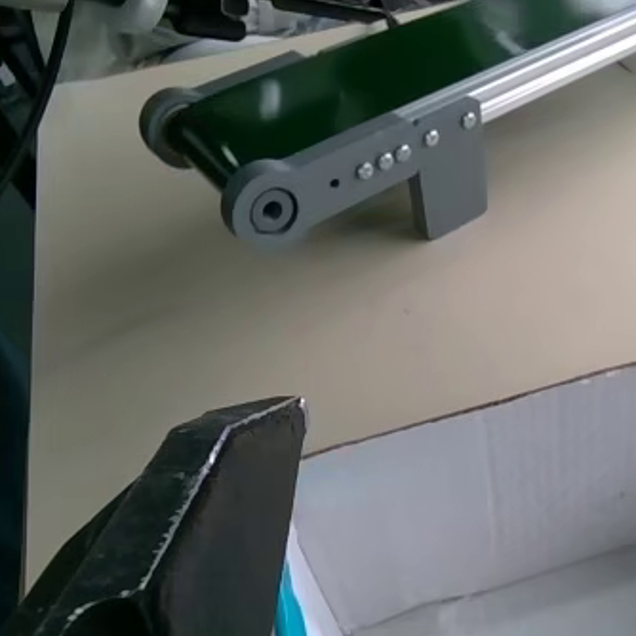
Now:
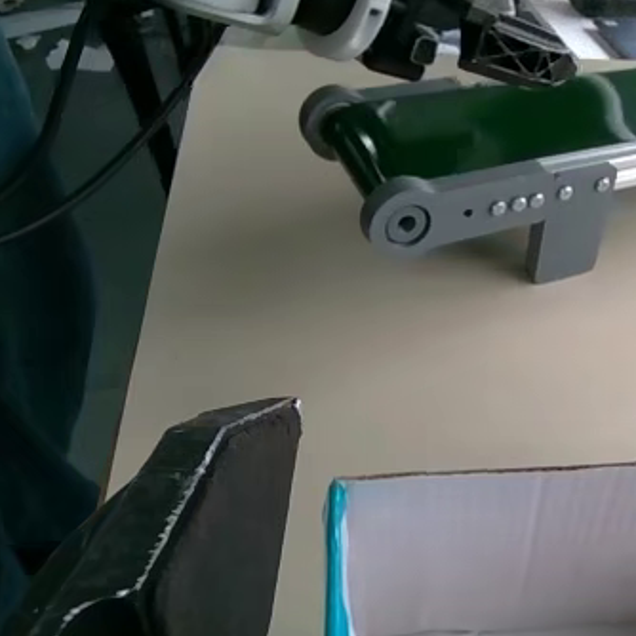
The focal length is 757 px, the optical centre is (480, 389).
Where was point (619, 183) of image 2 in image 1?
[487, 115]
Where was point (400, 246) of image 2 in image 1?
[272, 235]
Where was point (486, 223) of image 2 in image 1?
[357, 190]
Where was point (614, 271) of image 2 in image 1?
[508, 206]
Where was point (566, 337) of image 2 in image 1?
[473, 286]
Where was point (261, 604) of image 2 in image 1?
on the gripper
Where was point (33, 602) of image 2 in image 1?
on the gripper
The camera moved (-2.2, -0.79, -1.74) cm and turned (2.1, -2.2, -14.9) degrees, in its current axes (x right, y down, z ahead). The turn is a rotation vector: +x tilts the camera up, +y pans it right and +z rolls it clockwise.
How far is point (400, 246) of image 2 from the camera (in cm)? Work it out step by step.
Same point in image 1: (272, 235)
Lens distortion: small
With the camera's turn undone = (272, 235) rotated by (-2.1, 2.2, 14.9) degrees = (346, 221)
Parallax in x = 346 - 400 = -54 px
Pixels from centre = 346 - 480 = -134 px
Depth = (focal length * move right - pixels from centre * move ahead) / parallax = (757 * (-2.2) - (-134) * (-1.74)) / (-54) = (-1665.4 - 233.16) / (-54) = -1898.56 / (-54) = 35.2 cm
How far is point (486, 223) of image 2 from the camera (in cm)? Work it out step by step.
Same point in image 1: (357, 190)
Lens distortion: small
With the camera's turn undone = (357, 190) rotated by (-2.1, 2.2, 14.9) degrees = (438, 199)
Parallax in x = 438 - 486 = -48 px
Pixels from centre = 438 - 480 = -42 px
Depth = (focal length * move right - pixels from centre * move ahead) / parallax = (757 * (-2.2) - (-42) * (-1.74)) / (-48) = (-1665.4 - 73.08) / (-48) = -1738.48 / (-48) = 36.2 cm
